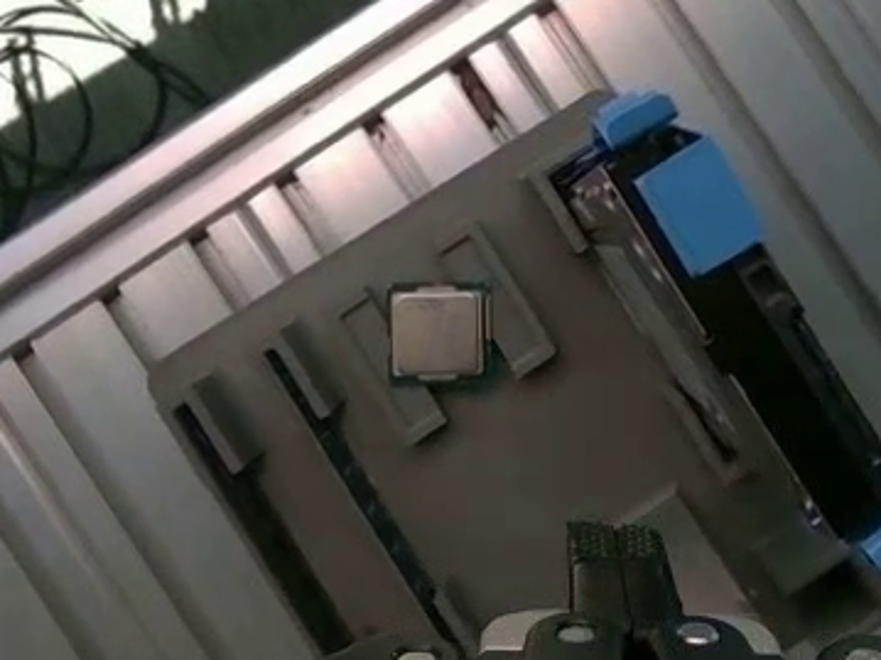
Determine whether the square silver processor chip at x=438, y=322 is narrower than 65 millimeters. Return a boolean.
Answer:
True
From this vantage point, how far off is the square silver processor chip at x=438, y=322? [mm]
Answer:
351 millimeters
